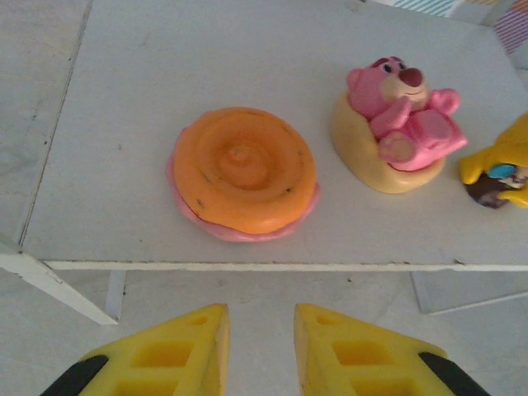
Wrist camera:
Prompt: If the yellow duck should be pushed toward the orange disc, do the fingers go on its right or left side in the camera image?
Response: right

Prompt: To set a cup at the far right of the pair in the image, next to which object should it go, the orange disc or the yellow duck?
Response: the yellow duck

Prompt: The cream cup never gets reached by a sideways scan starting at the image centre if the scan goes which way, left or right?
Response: left

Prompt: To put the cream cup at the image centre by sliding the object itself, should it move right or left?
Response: left

